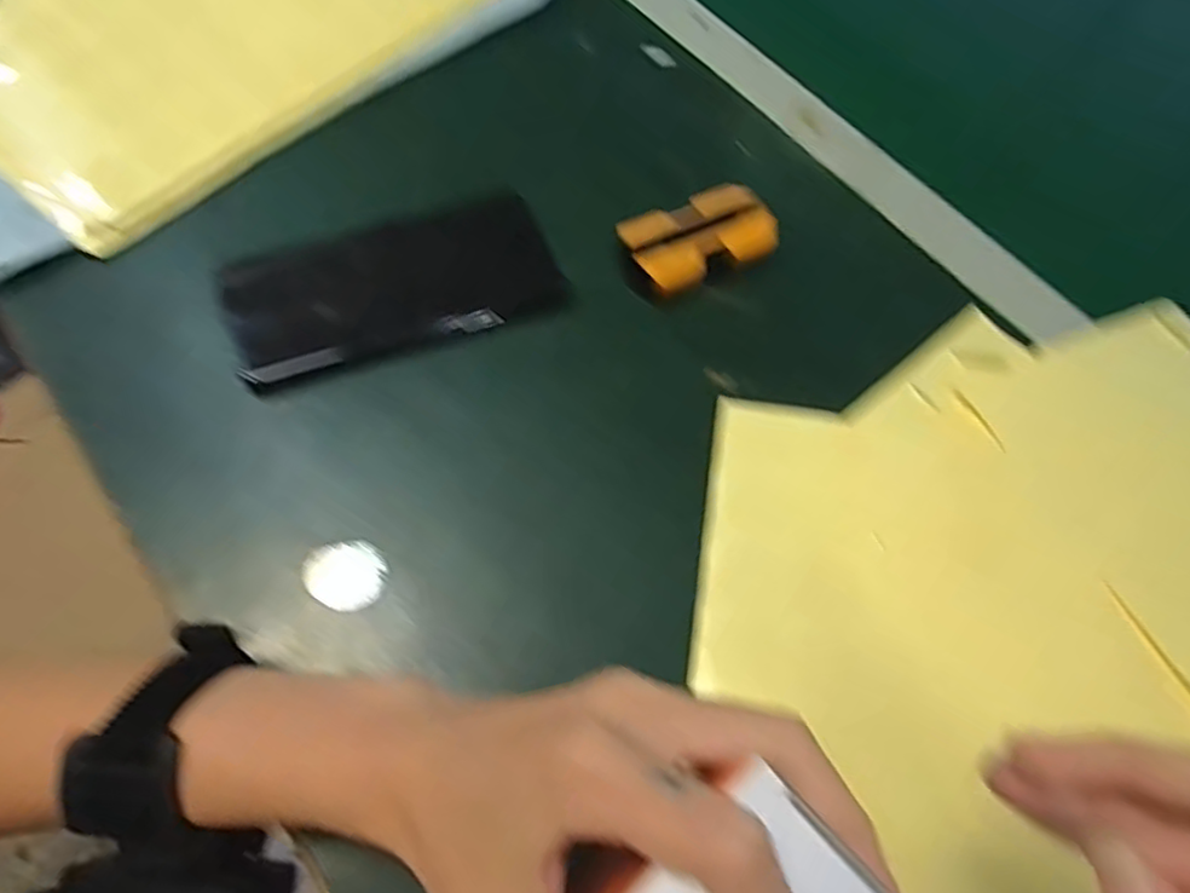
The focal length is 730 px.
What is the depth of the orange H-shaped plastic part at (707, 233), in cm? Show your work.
Edge pixels: (632, 262), (766, 205)
Actual size across the line of sight ≈ 7.4 cm
Apparent size = √((766 - 632)² + (262 - 205)²) = 146 px
Distance from the camera = focal length · actual size / apparent size = 730 · 7.4 / 146 = 37.0 cm
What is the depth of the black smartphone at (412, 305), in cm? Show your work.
Edge pixels: (229, 332), (547, 243)
Actual size across the line of sight ≈ 15.8 cm
Apparent size = √((547 - 229)² + (332 - 243)²) = 330 px
Distance from the camera = focal length · actual size / apparent size = 730 · 15.8 / 330 = 35.0 cm
